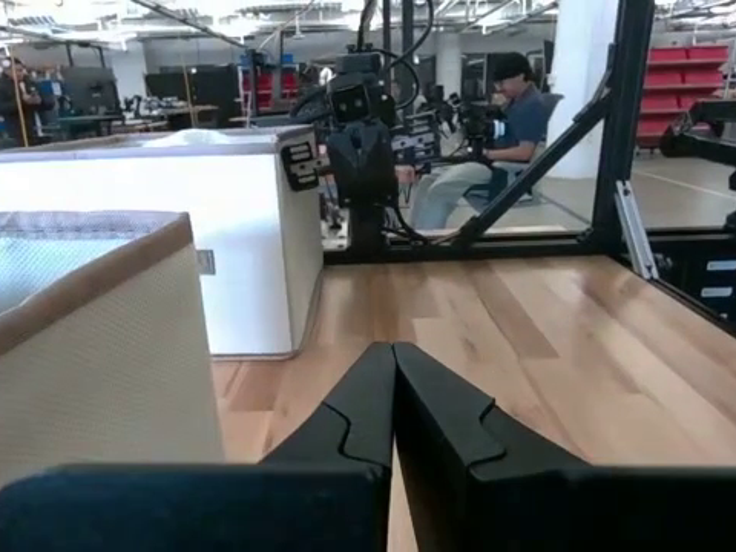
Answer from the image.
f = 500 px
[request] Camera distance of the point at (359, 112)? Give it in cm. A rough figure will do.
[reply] 57 cm.
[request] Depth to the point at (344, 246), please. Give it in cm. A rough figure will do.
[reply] 78 cm.
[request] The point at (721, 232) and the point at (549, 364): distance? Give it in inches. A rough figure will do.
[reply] 22 in.
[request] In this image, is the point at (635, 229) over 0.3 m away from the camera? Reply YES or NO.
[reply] YES.
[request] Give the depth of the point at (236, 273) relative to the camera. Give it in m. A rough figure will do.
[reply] 0.47 m.
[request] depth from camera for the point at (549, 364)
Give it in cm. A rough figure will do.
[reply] 48 cm.
